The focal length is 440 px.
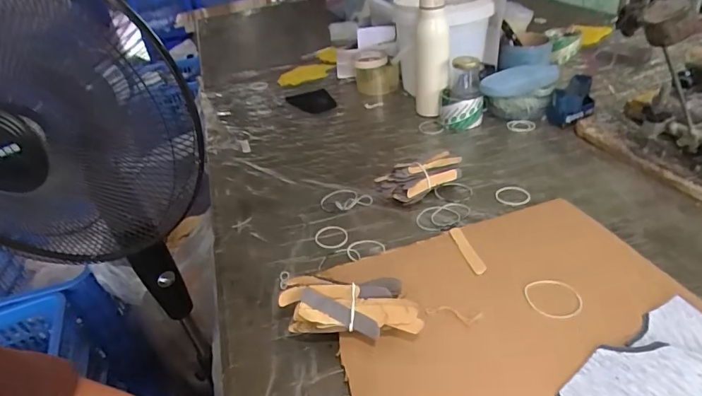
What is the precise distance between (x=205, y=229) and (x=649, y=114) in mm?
757

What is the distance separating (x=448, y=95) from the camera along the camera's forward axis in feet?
2.81

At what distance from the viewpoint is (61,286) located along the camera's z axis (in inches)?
33.39

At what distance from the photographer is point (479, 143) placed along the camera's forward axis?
0.80 meters

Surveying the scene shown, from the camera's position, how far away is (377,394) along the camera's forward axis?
407 millimetres

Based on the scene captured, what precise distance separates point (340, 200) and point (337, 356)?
0.926 feet

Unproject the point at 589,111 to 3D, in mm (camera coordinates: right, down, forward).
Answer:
(435, -158, 807)

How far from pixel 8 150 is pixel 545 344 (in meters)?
0.59

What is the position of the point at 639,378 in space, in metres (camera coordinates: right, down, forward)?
(0.251, 0.157, 0.385)

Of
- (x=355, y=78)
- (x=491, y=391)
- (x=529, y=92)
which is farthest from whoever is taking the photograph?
(x=355, y=78)

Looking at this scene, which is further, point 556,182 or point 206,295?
point 206,295

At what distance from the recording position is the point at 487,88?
0.81 meters

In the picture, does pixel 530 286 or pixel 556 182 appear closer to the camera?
pixel 530 286

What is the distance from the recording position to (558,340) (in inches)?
17.02

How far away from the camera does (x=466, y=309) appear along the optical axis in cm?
47.5

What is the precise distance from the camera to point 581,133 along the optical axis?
76.3 centimetres

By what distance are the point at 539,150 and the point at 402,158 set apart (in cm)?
23.4

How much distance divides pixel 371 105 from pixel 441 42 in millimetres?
192

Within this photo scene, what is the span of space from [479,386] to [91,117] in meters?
0.52

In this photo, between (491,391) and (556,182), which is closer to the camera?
(491,391)

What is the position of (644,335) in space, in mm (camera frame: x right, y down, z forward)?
(280, 131, 422)

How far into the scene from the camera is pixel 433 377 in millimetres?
419

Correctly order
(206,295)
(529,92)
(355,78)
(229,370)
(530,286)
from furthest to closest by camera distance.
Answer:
(355,78), (206,295), (529,92), (530,286), (229,370)
